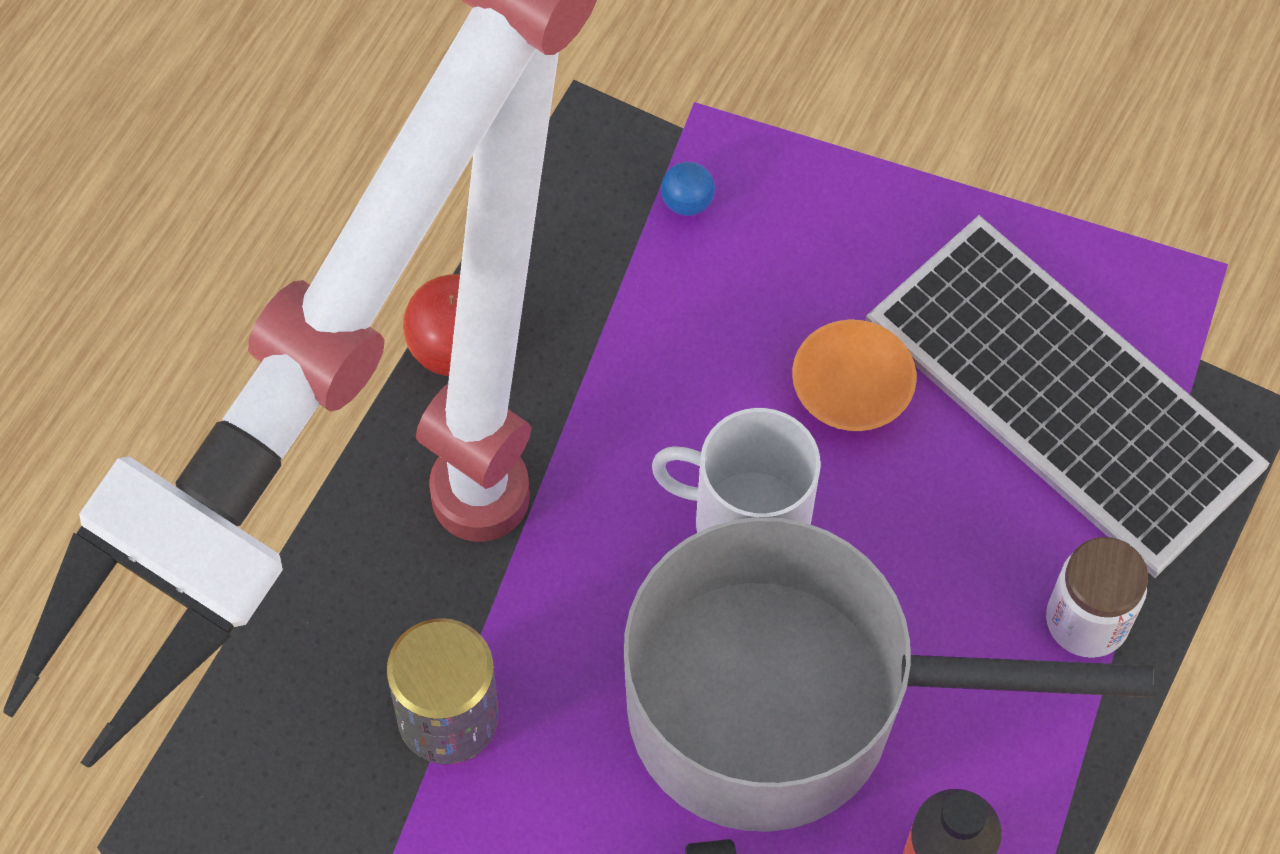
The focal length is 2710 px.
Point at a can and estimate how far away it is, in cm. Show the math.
Location: (443, 690)
Opposite edges: (393, 702), (494, 680)
Span in the image = √((494 − 393)² + (702 − 680)²) = 103 px
Physical span ≈ 7.2 cm
Depth = focal length × physical span ÷ span in the image = 2710 × 7.2 ÷ 103 = 189.4 cm
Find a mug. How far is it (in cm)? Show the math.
Location: (749, 469)
Opposite edges: (654, 475), (819, 463)
Span in the image = √((819 − 654)² + (475 − 463)²) = 165 px
Physical span ≈ 12.5 cm
Depth = focal length × physical span ÷ span in the image = 2710 × 12.5 ÷ 165 = 205.3 cm
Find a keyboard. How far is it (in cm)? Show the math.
Location: (1068, 394)
Opposite edges: (923, 265), (1212, 521)
Span in the image = √((1212 − 923)² + (521 − 265)²) = 386 px
Physical span ≈ 30.1 cm
Depth = focal length × physical span ÷ span in the image = 2710 × 30.1 ÷ 386 = 211.3 cm
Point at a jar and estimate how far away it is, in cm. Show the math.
Location: (1097, 597)
Opposite edges: (1058, 578), (1136, 615)
Span in the image = √((1136 − 1058)² + (615 − 578)²) = 86 px
Physical span ≈ 6.1 cm
Depth = focal length × physical span ÷ span in the image = 2710 × 6.1 ÷ 86 = 192.2 cm
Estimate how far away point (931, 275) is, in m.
2.12
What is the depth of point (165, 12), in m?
3.32
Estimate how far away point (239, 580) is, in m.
1.61
